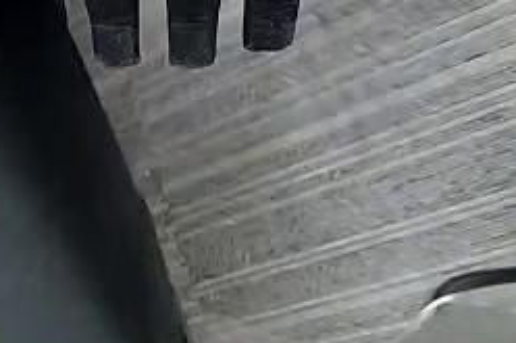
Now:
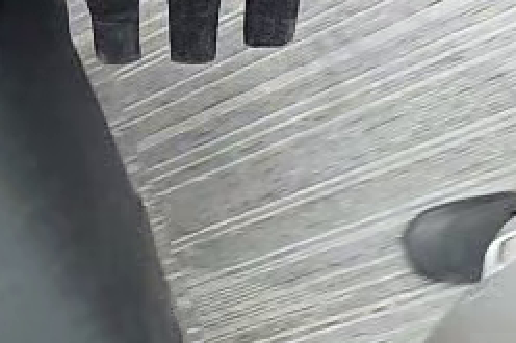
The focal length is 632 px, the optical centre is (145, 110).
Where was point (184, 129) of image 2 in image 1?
[212, 173]
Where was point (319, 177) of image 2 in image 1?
[345, 232]
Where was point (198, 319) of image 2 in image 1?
out of view
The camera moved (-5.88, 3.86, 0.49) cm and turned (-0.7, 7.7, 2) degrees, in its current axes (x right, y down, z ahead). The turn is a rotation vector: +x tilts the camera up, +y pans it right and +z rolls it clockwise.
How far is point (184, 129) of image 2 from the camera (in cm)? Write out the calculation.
Match in image 1: (212, 173)
Lens distortion: small
With the camera's turn undone = (212, 173) rotated by (0.7, -7.7, -2) degrees = (129, 164)
Disparity in x = 129 − 184 = -55 px
Pixels from centre = 129 − 145 = -16 px
Depth = (focal length × move right − pixels from centre × move ahead) ÷ disparity = (632 × (-5.88) − (-16) × 0.49) ÷ (-55) = (-3716.16 − (-7.84)) ÷ (-55) = -3708.32 ÷ (-55) = 67.4 cm
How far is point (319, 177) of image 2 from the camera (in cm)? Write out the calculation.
Match in image 1: (345, 232)
Lens distortion: small
With the camera's turn undone = (345, 232) rotated by (0.7, -7.7, -2) degrees = (258, 215)
Disparity in x = 258 − 319 = -61 px
Pixels from centre = 258 − 145 = 113 px
Depth = (focal length × move right − pixels from centre × move ahead) ÷ disparity = (632 × (-5.88) − 113 × 0.49) ÷ (-61) = (-3716.16 − 55.37) ÷ (-61) = -3771.53 ÷ (-61) = 61.8 cm
